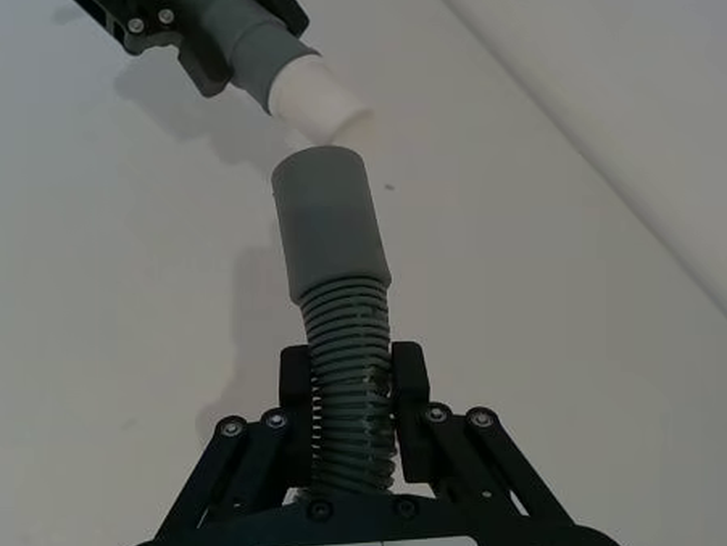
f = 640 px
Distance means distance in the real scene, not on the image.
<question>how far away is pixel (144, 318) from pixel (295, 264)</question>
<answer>About 0.154 m.</answer>
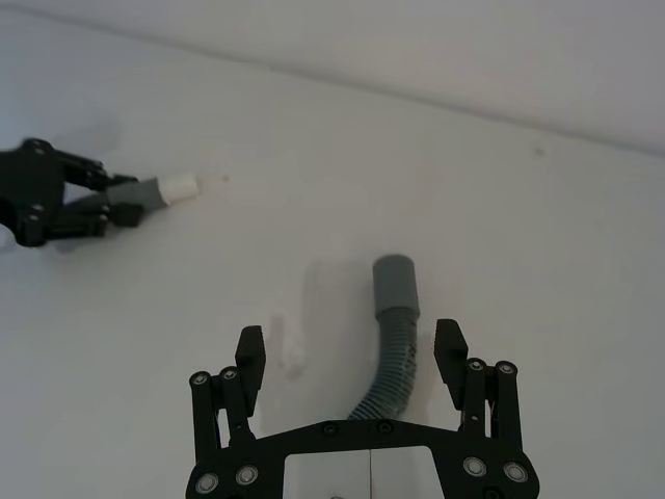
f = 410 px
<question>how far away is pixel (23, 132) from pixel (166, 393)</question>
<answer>About 0.309 m.</answer>
